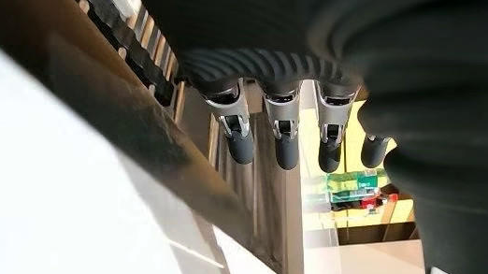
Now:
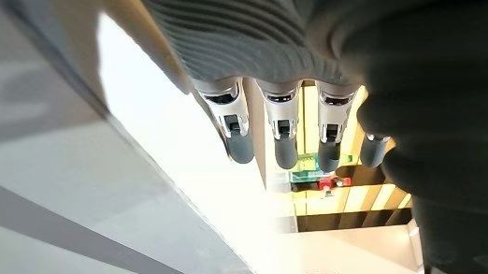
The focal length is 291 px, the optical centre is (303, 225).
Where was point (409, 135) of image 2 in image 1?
on the gripper
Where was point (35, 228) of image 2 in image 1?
out of view
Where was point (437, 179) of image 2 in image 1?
on the gripper
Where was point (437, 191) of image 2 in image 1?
on the gripper
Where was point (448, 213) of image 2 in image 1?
on the gripper
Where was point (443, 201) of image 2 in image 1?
on the gripper
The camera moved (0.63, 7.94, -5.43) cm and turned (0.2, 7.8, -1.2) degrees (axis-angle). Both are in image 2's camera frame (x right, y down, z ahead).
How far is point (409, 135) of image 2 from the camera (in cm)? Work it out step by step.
In image 1: it moves with the camera, so can't triangulate
Depth ≈ 6.0 cm
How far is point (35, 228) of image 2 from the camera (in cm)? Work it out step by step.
In image 1: out of view, so can't triangulate
Depth ≈ 14.0 cm
